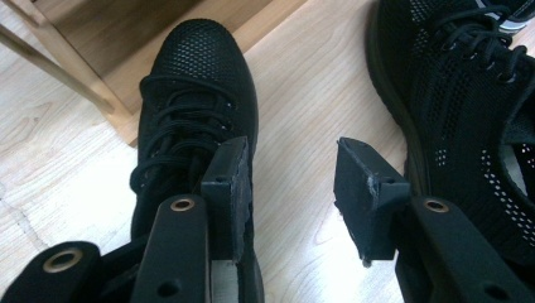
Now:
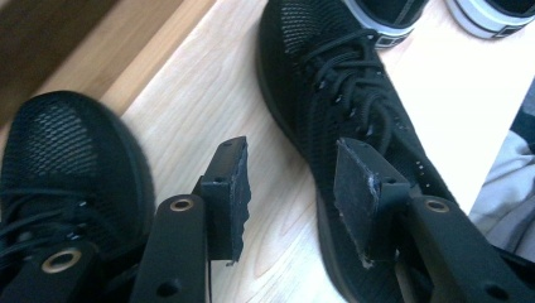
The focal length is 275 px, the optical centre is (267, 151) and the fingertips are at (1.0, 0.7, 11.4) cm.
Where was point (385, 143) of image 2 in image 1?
[529, 91]
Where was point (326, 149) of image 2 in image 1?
[448, 105]
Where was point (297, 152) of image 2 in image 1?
[392, 118]
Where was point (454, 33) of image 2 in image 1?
out of view
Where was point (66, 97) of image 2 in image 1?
[209, 24]
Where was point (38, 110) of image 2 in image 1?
[189, 29]
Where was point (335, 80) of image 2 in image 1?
[470, 41]
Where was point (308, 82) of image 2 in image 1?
[435, 45]
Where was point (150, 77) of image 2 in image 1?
[269, 30]
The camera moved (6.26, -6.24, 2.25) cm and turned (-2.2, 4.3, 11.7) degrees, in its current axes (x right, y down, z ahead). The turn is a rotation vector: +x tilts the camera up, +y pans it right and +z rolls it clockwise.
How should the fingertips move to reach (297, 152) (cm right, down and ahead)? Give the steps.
Match in image 1: (392, 118)
Lens distortion: small
Without the rotation = (392, 118) rotated by (2.2, -4.3, -11.7) degrees = (359, 86)
Parallax in y = 86 - 152 = -66 px
Pixels from centre = 86 - 151 = -65 px
Depth = (focal length * move down - pixels from centre * move ahead) / parallax = (275 * (-6.24) - (-65) * 2.25) / (-66) = (-1716 - (-146.25)) / (-66) = -1569.75 / (-66) = 23.8 cm
Right of the camera = (x - centre x) * depth / focal length = (297 - 267) * 23.8 / 275 = 2.6 cm
Down from the camera = (y - centre y) * depth / focal length = (152 - 151) * 23.8 / 275 = 0.1 cm
From the fingertips = (right, down, depth) - fingertips = (2.6, 0.1, 23.8) - (1.0, 0.7, 11.4) = (1.6, -0.6, 12.4) cm
Between the fingers? no
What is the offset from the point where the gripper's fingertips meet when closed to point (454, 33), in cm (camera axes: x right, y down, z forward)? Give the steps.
Match in image 1: out of view, so can't triangulate
Depth: about 26.9 cm
Right of the camera: about 18.6 cm
Down from the camera: about -11.7 cm
From the fingertips = (right, down, depth) - fingertips = (18.6, -11.7, 26.9) - (1.0, 0.7, 11.4) = (17.6, -12.4, 15.5) cm
Between the fingers? no
